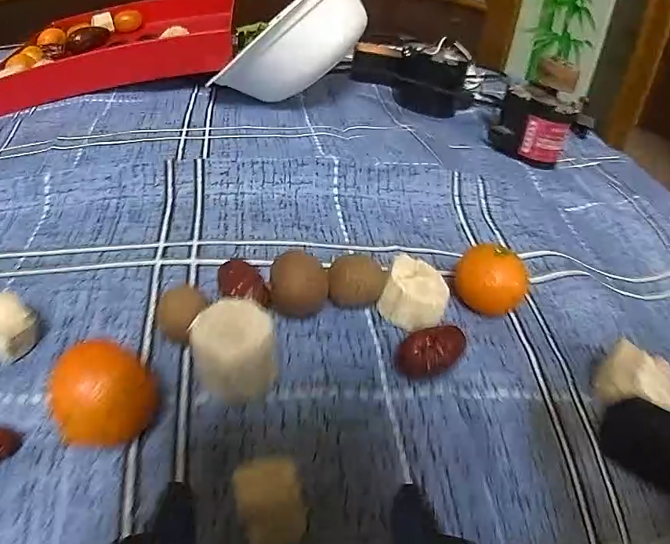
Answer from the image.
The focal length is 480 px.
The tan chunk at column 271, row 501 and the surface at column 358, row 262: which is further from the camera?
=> The surface at column 358, row 262.
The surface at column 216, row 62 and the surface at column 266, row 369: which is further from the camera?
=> The surface at column 216, row 62.
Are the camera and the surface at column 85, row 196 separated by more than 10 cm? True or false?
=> True.
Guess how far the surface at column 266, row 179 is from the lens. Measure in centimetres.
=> Roughly 25.3 cm.
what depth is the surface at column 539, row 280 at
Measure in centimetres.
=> Roughly 23.3 cm.
